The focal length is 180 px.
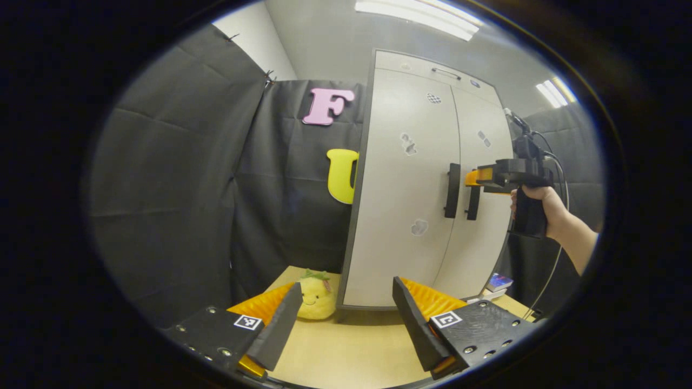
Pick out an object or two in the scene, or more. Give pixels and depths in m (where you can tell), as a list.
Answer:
- table (346, 351)
- small plush toy (316, 296): 0.456 m
- handles (453, 191): 0.359 m

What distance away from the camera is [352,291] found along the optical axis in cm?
42.0

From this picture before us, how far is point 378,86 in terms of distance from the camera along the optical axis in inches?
14.98

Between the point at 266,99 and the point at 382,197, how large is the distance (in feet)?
3.347

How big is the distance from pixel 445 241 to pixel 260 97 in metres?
1.264

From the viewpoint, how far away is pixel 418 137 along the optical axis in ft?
1.270

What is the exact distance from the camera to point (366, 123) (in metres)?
0.392

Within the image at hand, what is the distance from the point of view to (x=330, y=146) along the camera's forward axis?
3.066 feet

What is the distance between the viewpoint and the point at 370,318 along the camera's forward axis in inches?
19.14

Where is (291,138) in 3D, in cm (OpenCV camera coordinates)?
(-30.0, -37.7, 89.7)

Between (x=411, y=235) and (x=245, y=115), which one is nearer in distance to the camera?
(x=411, y=235)

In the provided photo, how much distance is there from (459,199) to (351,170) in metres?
0.614

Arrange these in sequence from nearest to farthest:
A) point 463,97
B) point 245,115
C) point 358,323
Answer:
point 463,97
point 358,323
point 245,115

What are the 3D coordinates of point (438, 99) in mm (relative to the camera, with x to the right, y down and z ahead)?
(277, -325, 375)

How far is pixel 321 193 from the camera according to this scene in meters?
0.898

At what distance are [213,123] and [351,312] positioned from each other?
108.8 cm

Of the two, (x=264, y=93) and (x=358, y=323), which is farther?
(x=264, y=93)

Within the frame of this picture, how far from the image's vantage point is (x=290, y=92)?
904 mm
